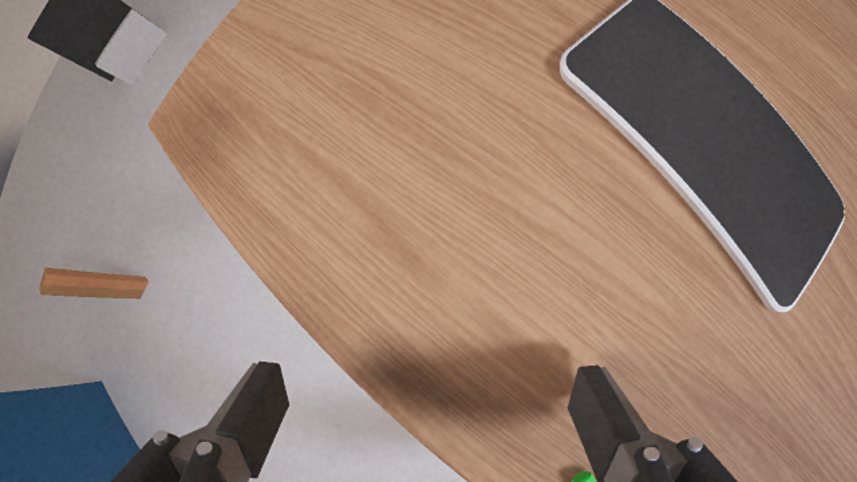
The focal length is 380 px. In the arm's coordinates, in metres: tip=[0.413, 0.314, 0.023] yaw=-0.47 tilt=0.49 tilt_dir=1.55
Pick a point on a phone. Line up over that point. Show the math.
Phone: pixel (711, 143)
Where the gripper would land: (442, 378)
Gap right in the picture ≈ 0.112 m
Gap up in the picture ≈ 0.089 m
Picture right, in the arm's axes = (cos(yaw), sin(yaw)) = (cos(-0.47), sin(-0.47)) = (0.892, -0.453)
Picture up, in the arm's axes = (-sin(yaw), cos(yaw)) = (0.453, 0.892)
Move = gap right · picture right + gap up · picture up = 0.112 · (0.892, -0.453) + 0.089 · (0.453, 0.892) = (0.140, 0.029) m
Goal = tip + move = (0.413, 0.314) + (0.140, 0.029) = (0.553, 0.343) m
Distance to move = √(0.140² + 0.029²) = 0.143 m
Lined up already (within 0.02 m)? 0.143 ≥ 0.02, so no
